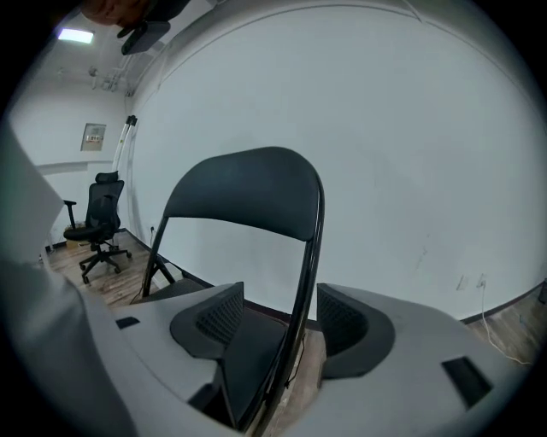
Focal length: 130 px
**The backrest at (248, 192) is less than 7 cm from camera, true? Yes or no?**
No

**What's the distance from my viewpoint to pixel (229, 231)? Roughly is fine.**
60 cm

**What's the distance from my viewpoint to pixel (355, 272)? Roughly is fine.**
42 cm

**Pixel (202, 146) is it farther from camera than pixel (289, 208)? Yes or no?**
Yes

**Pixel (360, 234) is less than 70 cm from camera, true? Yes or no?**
Yes

